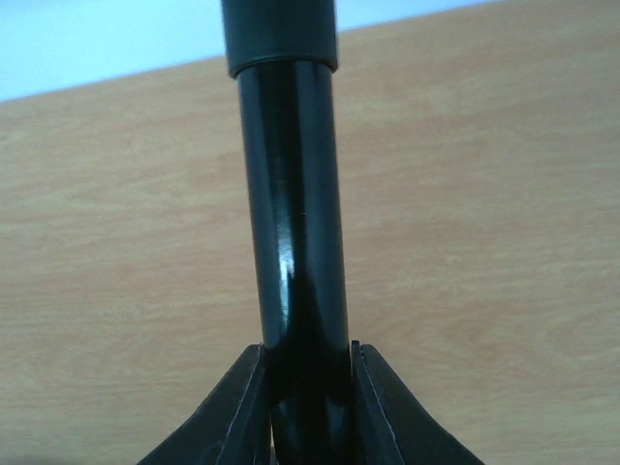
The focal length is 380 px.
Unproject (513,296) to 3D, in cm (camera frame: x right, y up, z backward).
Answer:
(16.7, -5.4, -30.6)

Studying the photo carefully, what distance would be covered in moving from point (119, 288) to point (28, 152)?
249 millimetres

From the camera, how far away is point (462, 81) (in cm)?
39.4

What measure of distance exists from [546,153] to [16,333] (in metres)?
0.545

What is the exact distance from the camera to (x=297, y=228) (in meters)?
0.080

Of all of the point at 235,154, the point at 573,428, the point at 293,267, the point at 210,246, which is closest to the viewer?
the point at 293,267

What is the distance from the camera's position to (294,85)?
78mm

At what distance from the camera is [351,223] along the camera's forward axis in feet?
1.173

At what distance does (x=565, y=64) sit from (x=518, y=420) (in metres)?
0.339

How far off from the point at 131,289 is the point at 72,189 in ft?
0.524

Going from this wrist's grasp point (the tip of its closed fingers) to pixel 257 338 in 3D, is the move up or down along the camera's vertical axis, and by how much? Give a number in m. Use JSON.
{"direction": "down", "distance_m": 0.061}

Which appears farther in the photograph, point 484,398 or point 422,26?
point 422,26

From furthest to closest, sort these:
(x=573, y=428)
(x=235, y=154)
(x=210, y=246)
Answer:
(x=235, y=154), (x=210, y=246), (x=573, y=428)

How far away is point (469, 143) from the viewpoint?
1.198 ft

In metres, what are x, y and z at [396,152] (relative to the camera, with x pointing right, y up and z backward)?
(0.088, 0.076, -0.377)

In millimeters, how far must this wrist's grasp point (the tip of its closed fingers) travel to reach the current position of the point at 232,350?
259

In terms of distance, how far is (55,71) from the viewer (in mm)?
488

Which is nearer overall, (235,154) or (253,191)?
(253,191)

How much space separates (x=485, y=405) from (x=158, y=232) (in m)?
0.335

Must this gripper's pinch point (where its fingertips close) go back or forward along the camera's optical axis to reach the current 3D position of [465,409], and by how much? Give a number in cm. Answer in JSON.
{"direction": "forward", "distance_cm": 18.8}

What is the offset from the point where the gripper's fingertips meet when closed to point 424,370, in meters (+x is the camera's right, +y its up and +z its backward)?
(0.092, -0.077, -0.204)

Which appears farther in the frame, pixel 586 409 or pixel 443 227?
pixel 443 227

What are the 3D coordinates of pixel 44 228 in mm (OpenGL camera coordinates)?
(-298, 2, -427)

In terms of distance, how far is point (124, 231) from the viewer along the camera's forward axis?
404 millimetres

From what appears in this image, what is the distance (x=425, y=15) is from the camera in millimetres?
438

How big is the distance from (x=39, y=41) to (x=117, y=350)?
0.377 m

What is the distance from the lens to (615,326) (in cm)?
28.5
